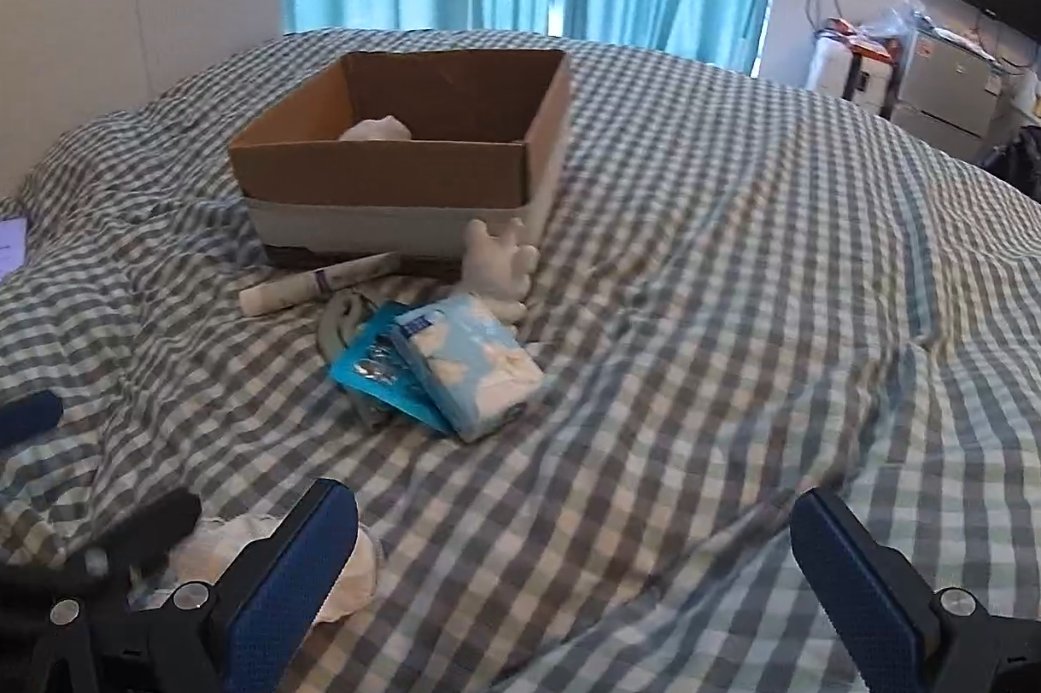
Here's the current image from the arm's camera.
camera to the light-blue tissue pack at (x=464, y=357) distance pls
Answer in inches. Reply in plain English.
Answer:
Measured from the camera, the light-blue tissue pack at (x=464, y=357) is 9.9 inches away.
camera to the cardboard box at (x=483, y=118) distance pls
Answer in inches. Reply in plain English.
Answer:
Measured from the camera, the cardboard box at (x=483, y=118) is 17.6 inches away.
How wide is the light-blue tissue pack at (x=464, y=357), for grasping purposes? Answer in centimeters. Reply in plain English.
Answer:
The physical width of the light-blue tissue pack at (x=464, y=357) comes out to 5.2 centimeters.
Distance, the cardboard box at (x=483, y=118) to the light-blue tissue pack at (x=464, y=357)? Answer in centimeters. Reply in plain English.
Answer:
The estimated distance from the light-blue tissue pack at (x=464, y=357) to the cardboard box at (x=483, y=118) is 28.7 centimeters.
